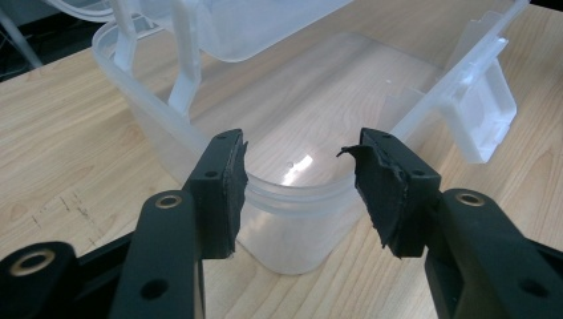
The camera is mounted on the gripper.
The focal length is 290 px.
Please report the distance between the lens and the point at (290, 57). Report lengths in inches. 13.7 inches.
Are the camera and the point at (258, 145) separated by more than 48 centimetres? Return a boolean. False
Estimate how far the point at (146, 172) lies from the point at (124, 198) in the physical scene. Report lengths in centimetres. 2.8 centimetres.
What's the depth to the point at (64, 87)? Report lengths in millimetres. 313 millimetres.
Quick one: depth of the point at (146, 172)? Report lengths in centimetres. 24.1 centimetres.
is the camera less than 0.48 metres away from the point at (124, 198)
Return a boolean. True
